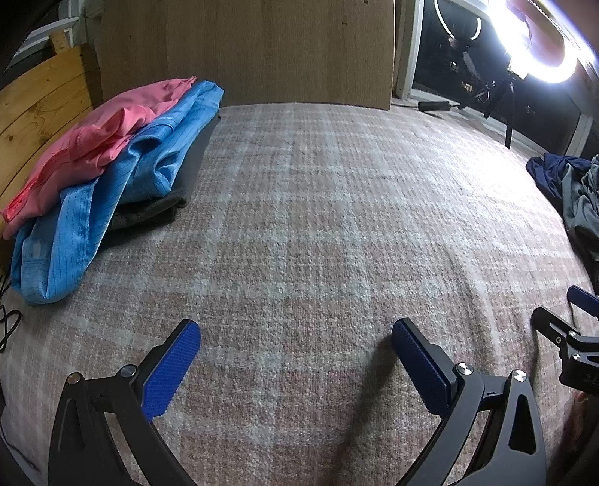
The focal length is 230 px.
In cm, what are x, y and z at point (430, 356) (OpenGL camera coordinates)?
(5.0, -3.9, -6.9)

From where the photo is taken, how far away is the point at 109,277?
12.1 cm

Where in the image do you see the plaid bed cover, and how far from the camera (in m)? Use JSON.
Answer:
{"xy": [318, 224], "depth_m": 0.149}

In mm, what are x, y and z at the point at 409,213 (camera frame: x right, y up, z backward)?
(85, 29, -158)

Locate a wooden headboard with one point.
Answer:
(33, 108)

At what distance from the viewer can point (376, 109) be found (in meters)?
0.30

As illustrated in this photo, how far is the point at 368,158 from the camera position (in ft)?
0.66

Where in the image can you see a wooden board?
[246,49]

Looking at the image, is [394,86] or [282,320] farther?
[394,86]

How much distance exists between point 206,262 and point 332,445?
0.396ft

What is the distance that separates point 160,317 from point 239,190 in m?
0.11

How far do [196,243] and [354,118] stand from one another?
10.14 inches

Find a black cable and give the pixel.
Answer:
(7,325)

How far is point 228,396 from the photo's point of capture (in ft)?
0.29

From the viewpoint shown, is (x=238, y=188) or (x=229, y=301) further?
(x=238, y=188)

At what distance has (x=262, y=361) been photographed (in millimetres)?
99

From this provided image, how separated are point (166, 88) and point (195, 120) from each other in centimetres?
7.9

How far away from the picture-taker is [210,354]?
99mm

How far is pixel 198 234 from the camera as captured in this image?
0.14 m

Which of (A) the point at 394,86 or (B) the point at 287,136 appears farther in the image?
(A) the point at 394,86

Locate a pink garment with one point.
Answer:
(93, 146)

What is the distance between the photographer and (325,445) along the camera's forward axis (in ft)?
0.24
